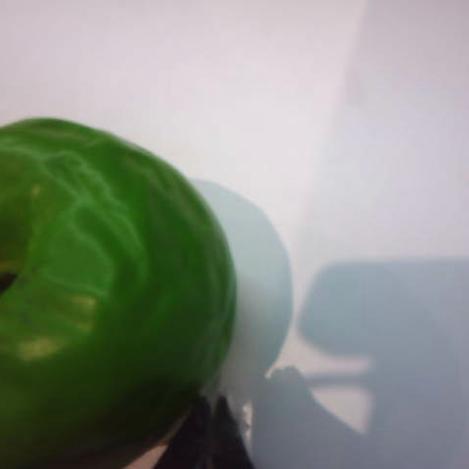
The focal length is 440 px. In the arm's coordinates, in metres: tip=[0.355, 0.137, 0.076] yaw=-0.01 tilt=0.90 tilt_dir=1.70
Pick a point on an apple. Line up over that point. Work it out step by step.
Apple: pixel (87, 288)
Spot straight below the gripper: (249, 401)
Offset right in the picture ≈ -0.015 m
Offset up in the picture ≈ 0.019 m
Picture right, in the arm's axes = (cos(yaw), sin(yaw)) = (cos(-0.01), sin(-0.01)) = (1.000, -0.010)
Picture up, in the arm's axes = (-sin(yaw), cos(yaw)) = (0.010, 1.000)
Move = offset right × picture right + offset up × picture up = -0.015 × (1.000, -0.010) + 0.019 × (0.010, 1.000) = (-0.015, 0.019) m
New position = tip + move = (0.355, 0.137) + (-0.015, 0.019) = (0.340, 0.156) m
Distance to move = √((-0.015)² + 0.019²) = 0.024 m
Lined up to begin with (within 0.02 m)? 0.024 ≥ 0.02, so no
